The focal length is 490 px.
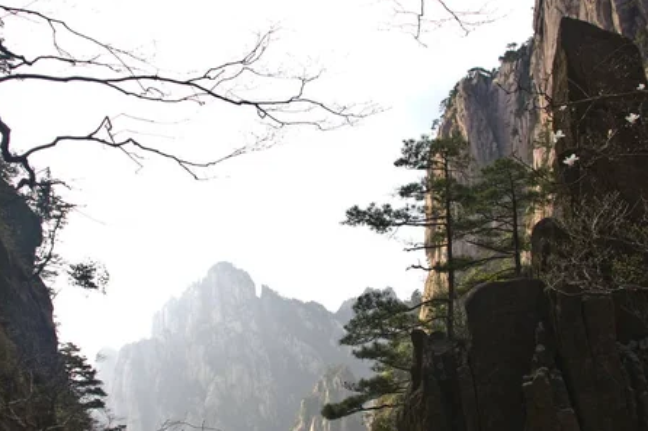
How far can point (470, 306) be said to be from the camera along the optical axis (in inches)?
381

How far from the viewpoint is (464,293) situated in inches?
621

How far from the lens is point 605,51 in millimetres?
11027

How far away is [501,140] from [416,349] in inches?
1905

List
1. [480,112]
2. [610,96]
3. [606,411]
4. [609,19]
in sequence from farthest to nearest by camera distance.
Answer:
[480,112] → [609,19] → [606,411] → [610,96]

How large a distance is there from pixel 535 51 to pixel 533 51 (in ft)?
4.82

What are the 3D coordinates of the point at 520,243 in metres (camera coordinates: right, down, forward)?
(6.38, 0.91, 15.87)

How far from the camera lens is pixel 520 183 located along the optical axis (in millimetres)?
15027

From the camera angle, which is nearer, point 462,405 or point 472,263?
point 462,405

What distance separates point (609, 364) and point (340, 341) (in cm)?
796

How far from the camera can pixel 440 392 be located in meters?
9.56

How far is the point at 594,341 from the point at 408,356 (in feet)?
28.3

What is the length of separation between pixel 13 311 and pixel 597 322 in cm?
1572

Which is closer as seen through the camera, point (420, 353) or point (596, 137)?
point (596, 137)

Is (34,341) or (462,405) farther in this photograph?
(34,341)

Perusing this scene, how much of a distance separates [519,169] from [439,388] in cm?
734

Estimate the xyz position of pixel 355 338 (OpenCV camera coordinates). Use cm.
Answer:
(96, 378, 1483)

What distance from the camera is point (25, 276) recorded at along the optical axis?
675 inches

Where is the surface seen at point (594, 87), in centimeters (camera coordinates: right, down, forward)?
(553, -260, 1011)

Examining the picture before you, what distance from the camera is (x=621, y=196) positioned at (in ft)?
30.8

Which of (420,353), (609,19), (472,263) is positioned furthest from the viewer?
(609,19)

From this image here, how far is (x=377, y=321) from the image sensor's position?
48.1 feet

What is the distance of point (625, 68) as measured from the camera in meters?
9.62
